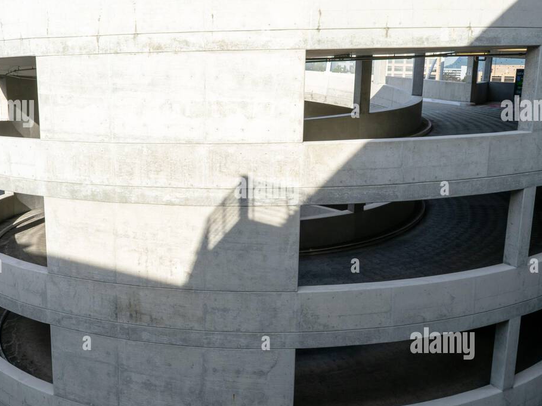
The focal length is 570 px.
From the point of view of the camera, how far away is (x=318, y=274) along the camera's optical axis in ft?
54.0

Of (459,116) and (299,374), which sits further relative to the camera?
(459,116)

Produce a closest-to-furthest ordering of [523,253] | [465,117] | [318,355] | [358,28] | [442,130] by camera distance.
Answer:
[358,28]
[523,253]
[318,355]
[442,130]
[465,117]

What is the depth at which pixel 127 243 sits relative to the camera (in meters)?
12.8

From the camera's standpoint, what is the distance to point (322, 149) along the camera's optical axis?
12103 millimetres

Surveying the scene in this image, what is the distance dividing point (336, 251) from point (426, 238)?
11.0 ft

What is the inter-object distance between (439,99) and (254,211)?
30309 mm

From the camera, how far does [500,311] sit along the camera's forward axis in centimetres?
1412

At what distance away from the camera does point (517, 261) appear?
45.8 feet

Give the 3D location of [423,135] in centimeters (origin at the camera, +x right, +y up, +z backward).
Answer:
(631, 280, -2369)

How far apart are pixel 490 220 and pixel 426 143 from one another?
34.9 ft

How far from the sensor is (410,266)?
667 inches

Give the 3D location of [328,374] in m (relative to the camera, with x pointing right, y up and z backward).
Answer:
(1.67, -4.99, -16.44)

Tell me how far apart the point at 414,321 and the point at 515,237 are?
329 cm

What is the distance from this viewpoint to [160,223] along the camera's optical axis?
1252 cm

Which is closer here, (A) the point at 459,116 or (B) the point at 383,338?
(B) the point at 383,338

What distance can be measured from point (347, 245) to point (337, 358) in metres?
3.83

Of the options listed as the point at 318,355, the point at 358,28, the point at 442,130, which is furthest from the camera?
the point at 442,130

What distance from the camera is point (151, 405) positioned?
526 inches

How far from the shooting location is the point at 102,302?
13167 mm

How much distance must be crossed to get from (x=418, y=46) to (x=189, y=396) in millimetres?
9321

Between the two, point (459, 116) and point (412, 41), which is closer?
point (412, 41)

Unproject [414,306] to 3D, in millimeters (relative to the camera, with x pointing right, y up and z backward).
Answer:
(3334, -2411, -13206)
